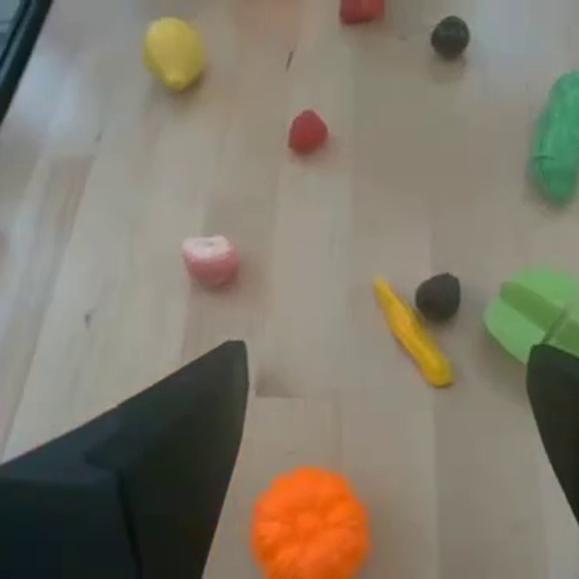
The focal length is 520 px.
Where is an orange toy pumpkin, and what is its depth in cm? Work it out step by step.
Position in the image: (311, 537)
Endpoints: (253, 522), (365, 522)
Size in the image = 365 - 253 = 112 px
Real size: about 4.7 cm
Depth = focal length * real size / size in the image = 520 * 4.7 / 112 = 21.8 cm
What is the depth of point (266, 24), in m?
0.407
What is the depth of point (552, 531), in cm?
23.2
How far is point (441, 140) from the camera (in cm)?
33.4
